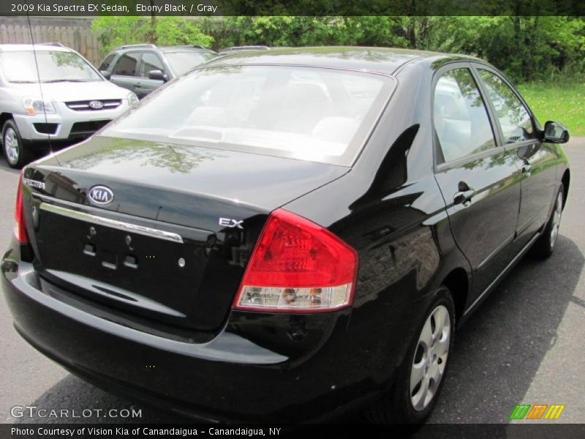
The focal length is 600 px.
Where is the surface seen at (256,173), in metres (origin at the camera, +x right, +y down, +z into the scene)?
(-0.14, -0.18, 2.30)

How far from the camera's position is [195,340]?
6.77 feet

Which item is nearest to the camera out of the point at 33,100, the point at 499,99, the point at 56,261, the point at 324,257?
the point at 324,257

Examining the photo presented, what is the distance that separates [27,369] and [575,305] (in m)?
3.49

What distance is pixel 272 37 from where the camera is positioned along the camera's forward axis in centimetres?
2181

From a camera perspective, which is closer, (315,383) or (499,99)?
(315,383)

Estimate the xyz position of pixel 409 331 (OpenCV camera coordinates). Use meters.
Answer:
(0.46, 0.44, 2.36)

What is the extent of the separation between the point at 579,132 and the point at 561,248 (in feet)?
27.6

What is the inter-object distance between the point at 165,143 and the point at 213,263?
2.97 feet

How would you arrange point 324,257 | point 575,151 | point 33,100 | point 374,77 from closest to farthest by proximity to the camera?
point 324,257
point 374,77
point 33,100
point 575,151

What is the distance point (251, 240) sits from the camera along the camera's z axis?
2014 mm

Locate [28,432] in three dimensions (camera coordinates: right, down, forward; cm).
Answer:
(-116, 94, 262)

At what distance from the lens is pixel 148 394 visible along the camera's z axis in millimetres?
2129

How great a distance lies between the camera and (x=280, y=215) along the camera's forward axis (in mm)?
2010

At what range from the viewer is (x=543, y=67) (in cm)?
2320

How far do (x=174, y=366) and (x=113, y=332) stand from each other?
287 mm

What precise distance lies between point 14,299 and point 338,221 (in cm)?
146

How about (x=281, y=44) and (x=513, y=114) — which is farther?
(x=281, y=44)

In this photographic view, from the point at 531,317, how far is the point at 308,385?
242 centimetres

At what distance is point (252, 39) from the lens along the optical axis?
2170 cm

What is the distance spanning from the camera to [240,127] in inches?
112

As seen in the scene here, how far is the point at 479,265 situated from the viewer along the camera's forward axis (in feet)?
10.2

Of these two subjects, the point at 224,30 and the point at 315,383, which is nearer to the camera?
the point at 315,383
